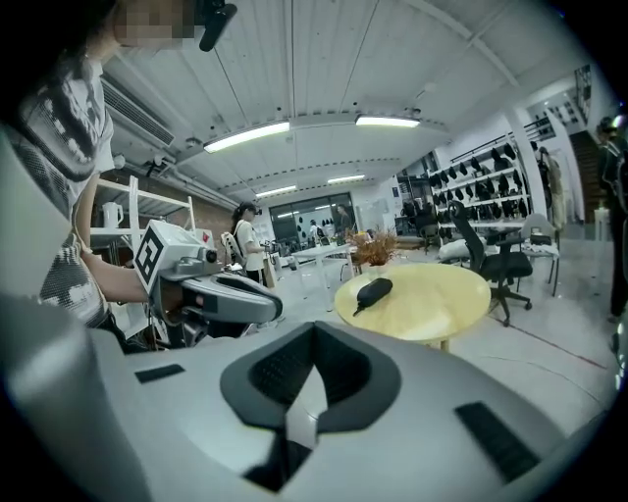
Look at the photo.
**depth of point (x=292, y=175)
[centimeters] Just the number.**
379.3

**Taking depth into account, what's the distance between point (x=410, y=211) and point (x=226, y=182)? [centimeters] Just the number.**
578.9

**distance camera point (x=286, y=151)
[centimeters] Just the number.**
277.0

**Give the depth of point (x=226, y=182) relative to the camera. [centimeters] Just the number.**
336.9

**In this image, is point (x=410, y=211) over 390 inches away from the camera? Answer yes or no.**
no

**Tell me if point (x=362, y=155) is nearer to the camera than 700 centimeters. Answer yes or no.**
yes

